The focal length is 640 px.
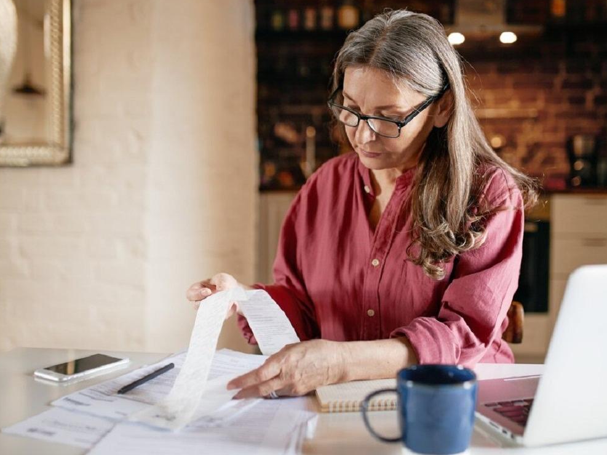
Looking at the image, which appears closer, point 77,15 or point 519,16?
point 77,15

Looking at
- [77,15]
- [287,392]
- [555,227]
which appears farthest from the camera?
[555,227]

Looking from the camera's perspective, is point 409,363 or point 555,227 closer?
point 409,363

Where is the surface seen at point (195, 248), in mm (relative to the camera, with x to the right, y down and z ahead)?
(-474, 90, 2822)

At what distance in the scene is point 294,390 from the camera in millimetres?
937

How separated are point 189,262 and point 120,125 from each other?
25.6 inches

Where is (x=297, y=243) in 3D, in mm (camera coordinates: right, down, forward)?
(-13, 39, 1580)

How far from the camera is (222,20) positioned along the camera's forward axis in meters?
3.15

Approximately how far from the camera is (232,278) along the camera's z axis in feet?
4.25

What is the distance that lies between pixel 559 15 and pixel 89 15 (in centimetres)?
299

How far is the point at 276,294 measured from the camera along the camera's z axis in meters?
1.49

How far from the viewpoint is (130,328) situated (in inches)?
98.4

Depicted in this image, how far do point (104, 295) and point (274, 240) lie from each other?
1543mm

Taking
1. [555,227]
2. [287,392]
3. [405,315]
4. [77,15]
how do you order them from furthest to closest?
[555,227] > [77,15] > [405,315] > [287,392]

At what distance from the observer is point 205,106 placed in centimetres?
294

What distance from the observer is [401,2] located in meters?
4.35

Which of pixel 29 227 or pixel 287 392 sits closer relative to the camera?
pixel 287 392

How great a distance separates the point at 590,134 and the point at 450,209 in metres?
3.38

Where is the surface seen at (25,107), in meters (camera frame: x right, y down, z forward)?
(-1.04, -0.45, 2.43)

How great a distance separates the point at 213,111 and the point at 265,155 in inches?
57.6

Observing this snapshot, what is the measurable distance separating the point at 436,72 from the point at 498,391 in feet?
2.21

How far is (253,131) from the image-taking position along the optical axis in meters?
3.75

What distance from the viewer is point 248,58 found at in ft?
12.0
